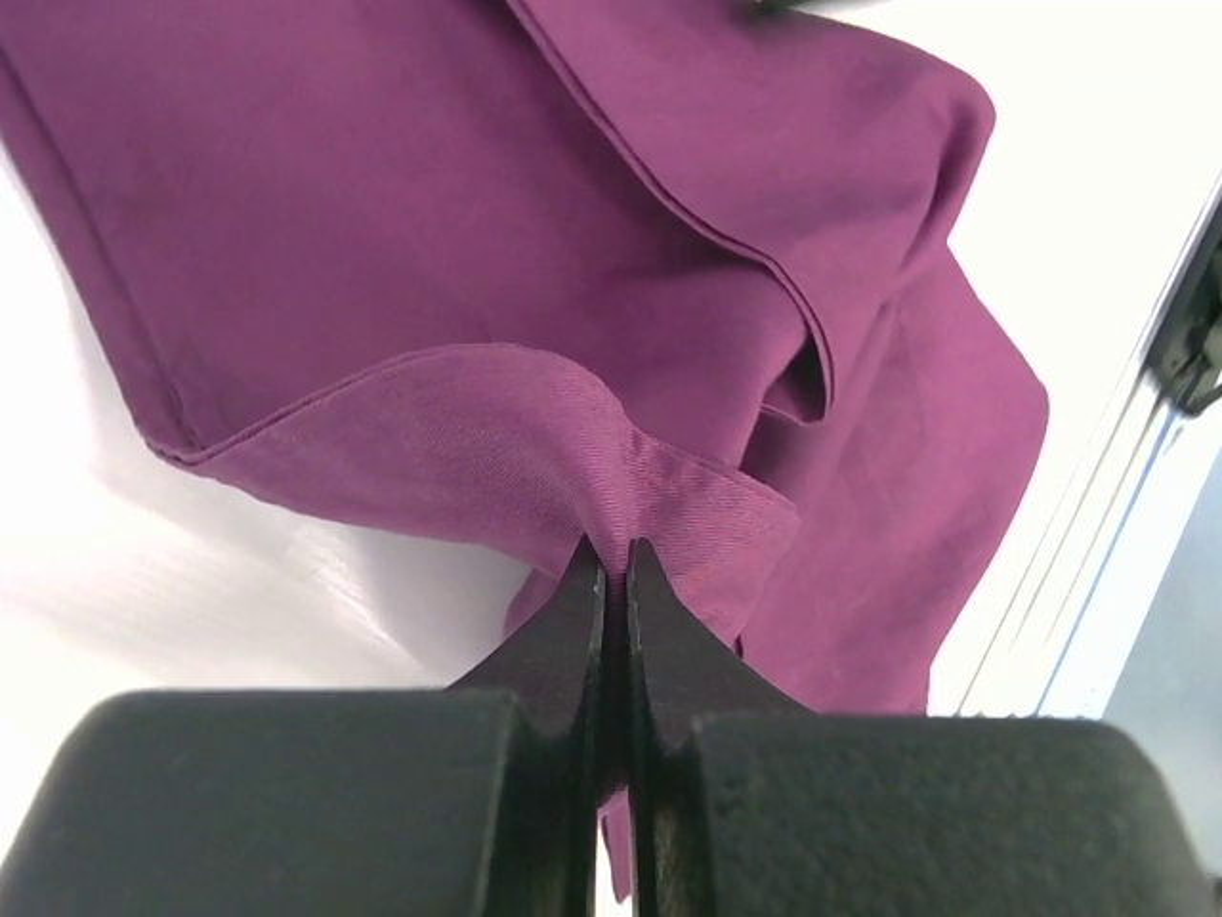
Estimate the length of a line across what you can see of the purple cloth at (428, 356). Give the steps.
Actual span ≈ 35.0 cm
Endpoints: (107, 356), (1018, 356)
Apparent span = 1018 - 107 = 911 px
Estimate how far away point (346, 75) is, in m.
0.233
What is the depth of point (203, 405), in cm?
22.0
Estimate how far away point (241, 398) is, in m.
0.223
